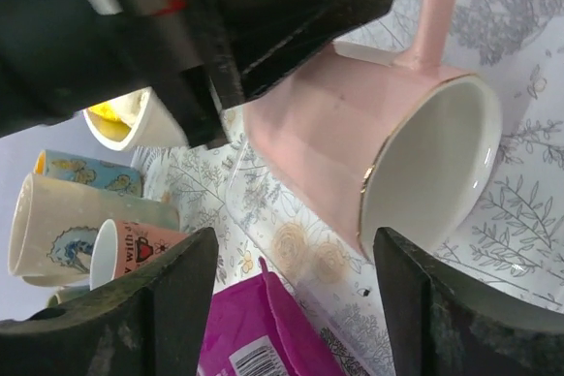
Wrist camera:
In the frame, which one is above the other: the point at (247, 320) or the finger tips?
The finger tips
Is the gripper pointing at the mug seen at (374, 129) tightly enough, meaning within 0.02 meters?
No
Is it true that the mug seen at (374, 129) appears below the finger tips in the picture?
No
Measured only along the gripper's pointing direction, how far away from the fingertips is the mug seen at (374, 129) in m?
Around 0.025 meters
